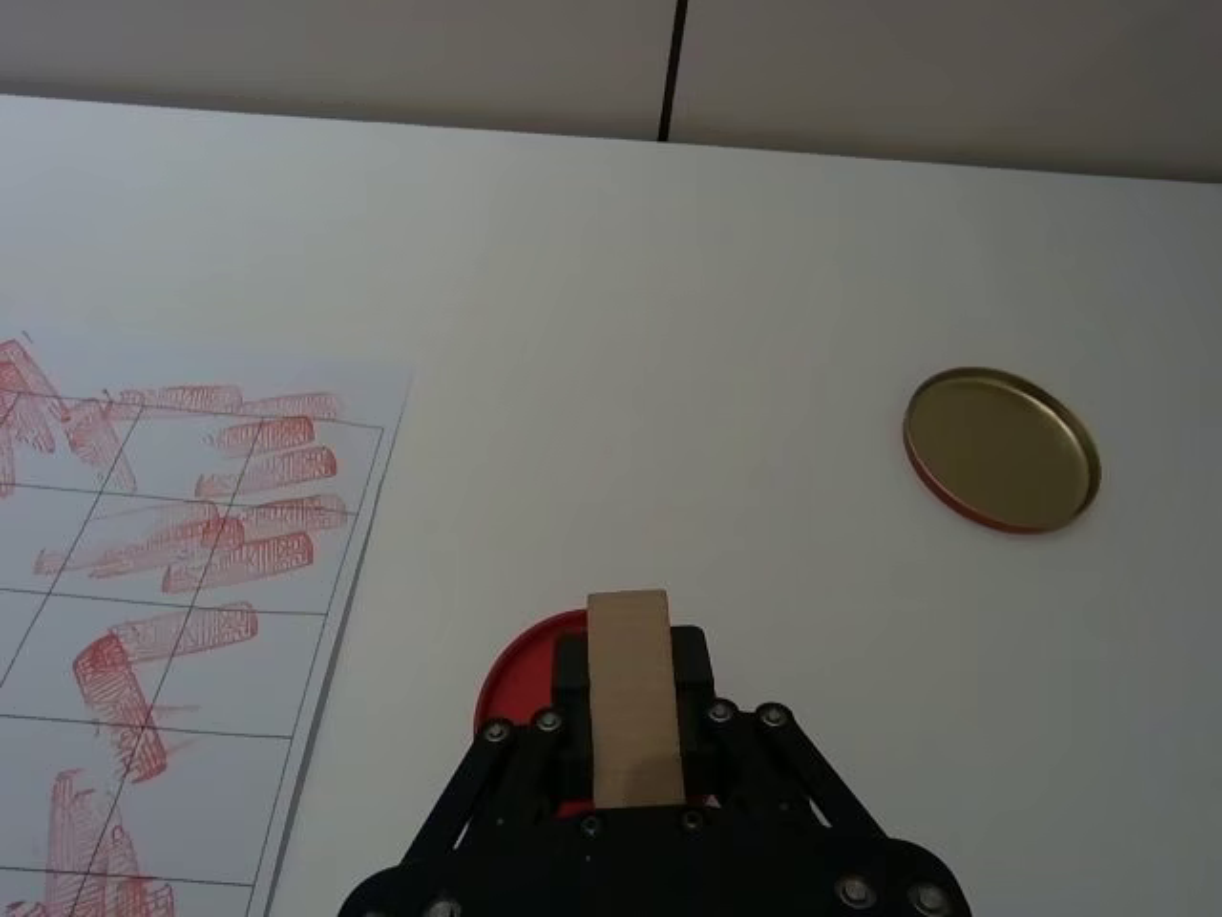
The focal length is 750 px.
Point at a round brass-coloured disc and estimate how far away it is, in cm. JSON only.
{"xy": [995, 444], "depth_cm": 26.2}
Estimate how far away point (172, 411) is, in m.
0.241
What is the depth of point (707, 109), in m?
0.345
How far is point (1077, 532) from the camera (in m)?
0.249
